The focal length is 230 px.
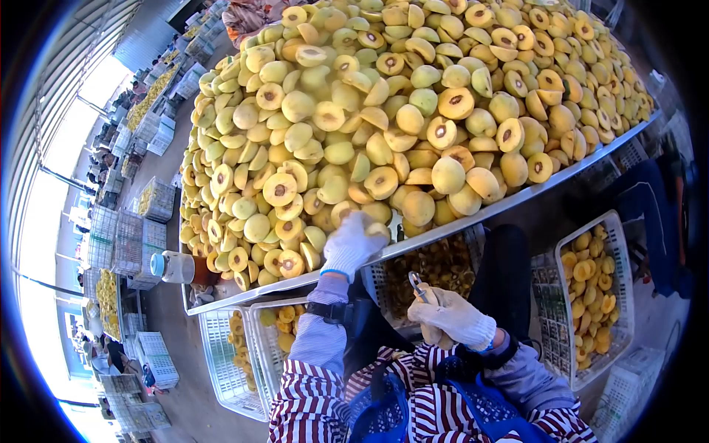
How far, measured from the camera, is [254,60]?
38.9cm

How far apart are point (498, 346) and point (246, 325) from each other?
80.2cm

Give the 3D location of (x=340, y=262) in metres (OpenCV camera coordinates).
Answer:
(-0.022, 0.072, 0.369)

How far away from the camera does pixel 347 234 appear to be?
0.41 m

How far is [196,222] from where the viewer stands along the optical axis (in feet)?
2.13

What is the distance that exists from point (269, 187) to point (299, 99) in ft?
0.65

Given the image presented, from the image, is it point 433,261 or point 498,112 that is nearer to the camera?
point 498,112

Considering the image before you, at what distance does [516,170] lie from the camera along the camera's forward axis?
13.49 inches

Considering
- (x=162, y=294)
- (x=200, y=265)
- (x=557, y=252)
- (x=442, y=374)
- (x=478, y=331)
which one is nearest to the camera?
(x=478, y=331)

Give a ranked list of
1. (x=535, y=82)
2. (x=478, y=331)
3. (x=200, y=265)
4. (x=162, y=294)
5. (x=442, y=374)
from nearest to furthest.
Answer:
(x=478, y=331)
(x=442, y=374)
(x=535, y=82)
(x=200, y=265)
(x=162, y=294)

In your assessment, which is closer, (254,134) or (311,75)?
(311,75)

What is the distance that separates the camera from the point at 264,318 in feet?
2.43

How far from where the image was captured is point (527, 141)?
340 millimetres

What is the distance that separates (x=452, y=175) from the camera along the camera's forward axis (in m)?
0.37

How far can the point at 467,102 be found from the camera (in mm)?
358

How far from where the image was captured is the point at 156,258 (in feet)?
1.50

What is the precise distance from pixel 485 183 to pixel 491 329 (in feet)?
0.79

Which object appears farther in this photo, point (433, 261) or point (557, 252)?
point (433, 261)

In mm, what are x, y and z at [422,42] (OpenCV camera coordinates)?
(151, -384, 372)

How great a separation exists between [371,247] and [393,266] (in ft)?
1.36

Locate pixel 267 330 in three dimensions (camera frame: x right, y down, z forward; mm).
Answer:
(-321, 422, 734)

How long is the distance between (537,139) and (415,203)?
11.91 inches

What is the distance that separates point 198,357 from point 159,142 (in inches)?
104.71
